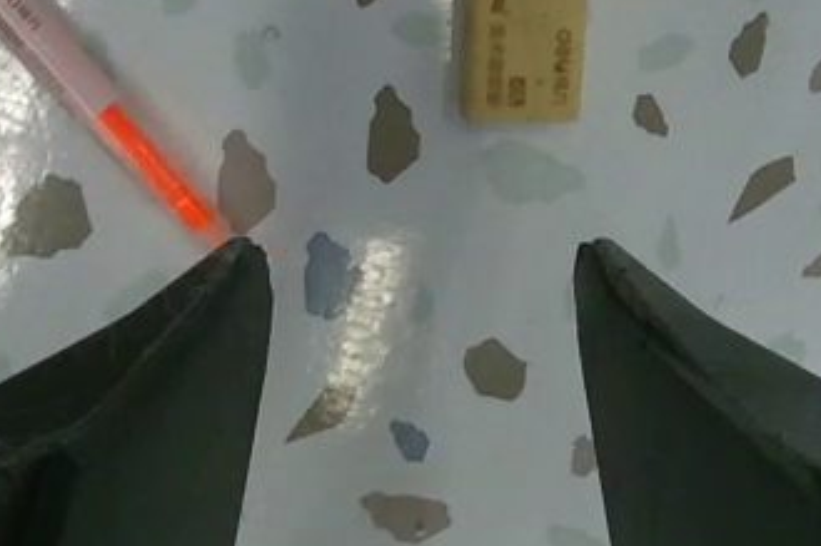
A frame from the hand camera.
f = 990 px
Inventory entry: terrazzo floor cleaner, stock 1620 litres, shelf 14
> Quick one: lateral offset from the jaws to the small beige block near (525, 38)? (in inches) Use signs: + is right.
+0.8
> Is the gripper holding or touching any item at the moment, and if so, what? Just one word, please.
Nothing
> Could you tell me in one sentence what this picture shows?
Two dark gripper jaws are open over a pale speckled surface, with a yellowish-beige block with printed markings at the top and a slim stick with a bright orange section at the upper left.
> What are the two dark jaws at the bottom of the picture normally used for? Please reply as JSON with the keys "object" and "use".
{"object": "gripper jaws", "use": "grasping and picking up objects"}
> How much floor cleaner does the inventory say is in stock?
The inventory lists 1620 litres in stock.
